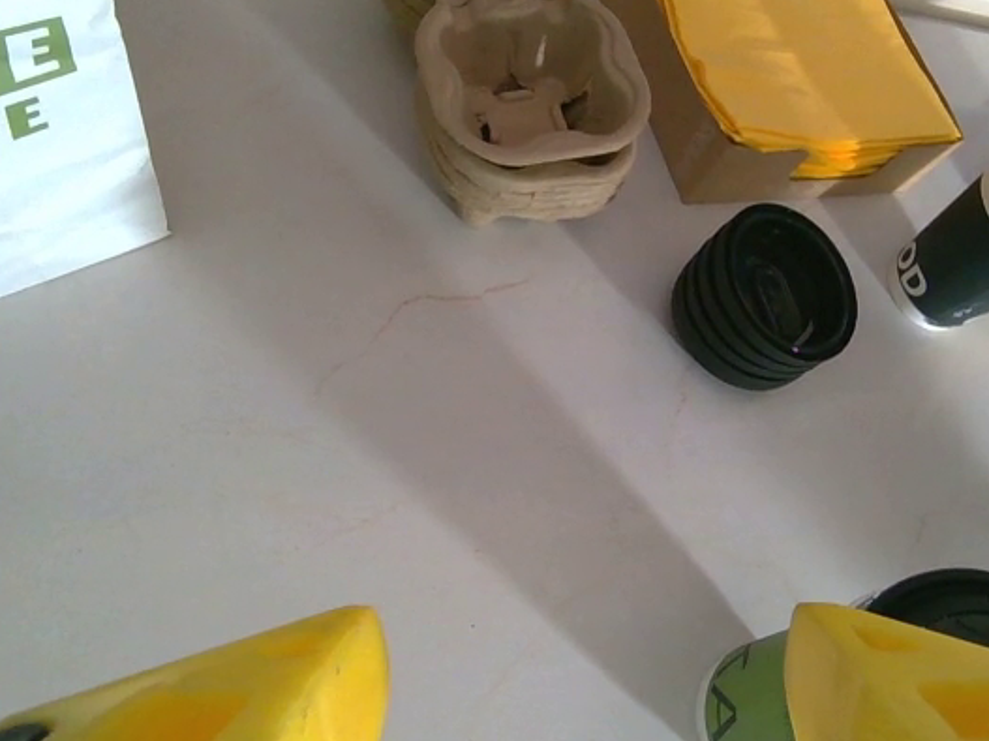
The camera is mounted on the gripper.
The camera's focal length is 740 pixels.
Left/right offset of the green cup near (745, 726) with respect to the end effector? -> right by 0.066 m
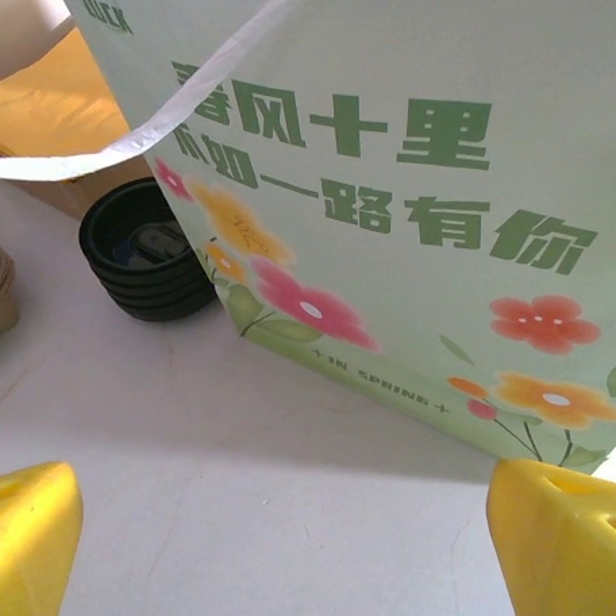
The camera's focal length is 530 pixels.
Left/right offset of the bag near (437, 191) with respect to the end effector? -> right by 0.037 m
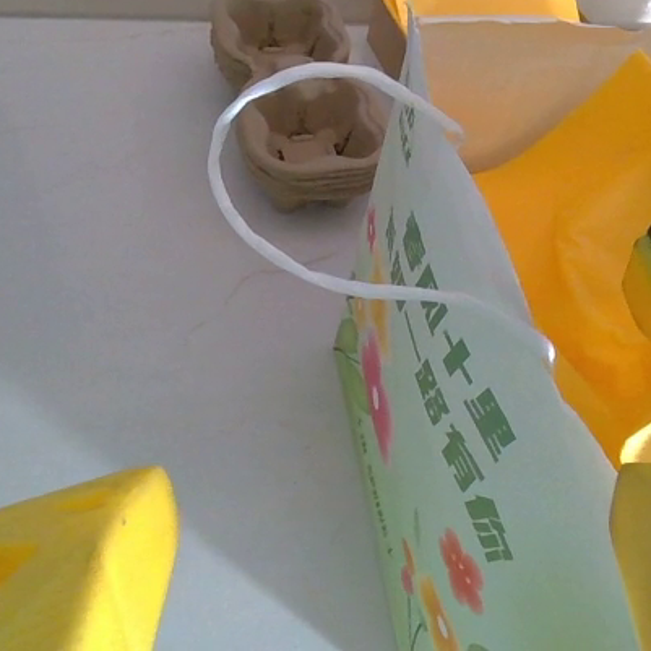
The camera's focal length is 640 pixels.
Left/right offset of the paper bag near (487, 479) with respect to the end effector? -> right by 0.029 m
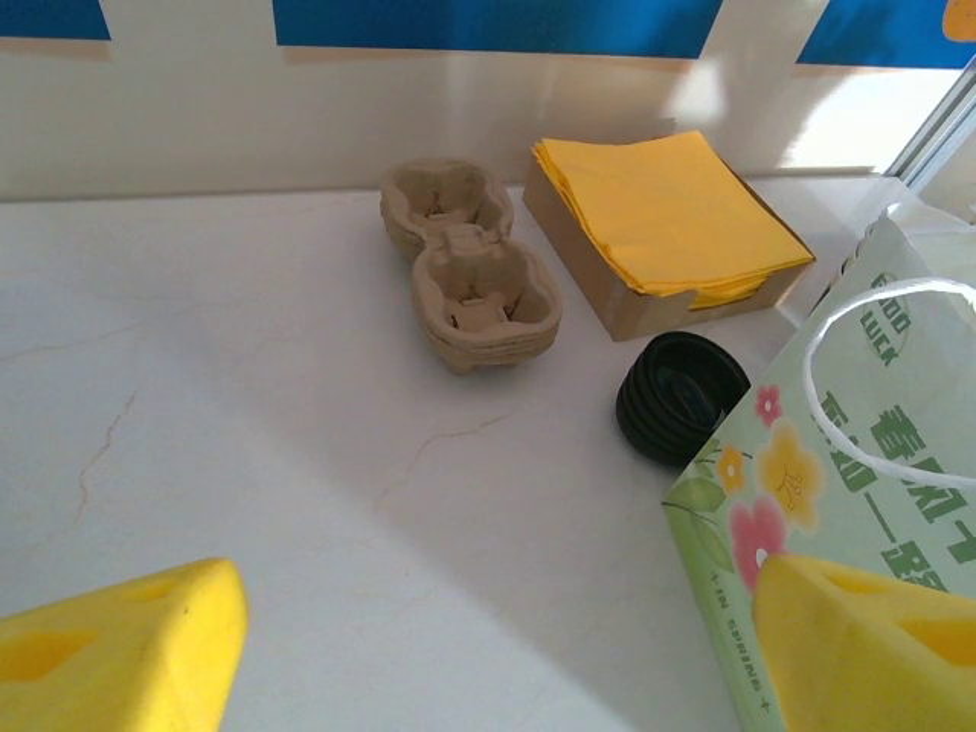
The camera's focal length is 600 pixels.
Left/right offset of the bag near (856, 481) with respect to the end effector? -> right by 0.157 m
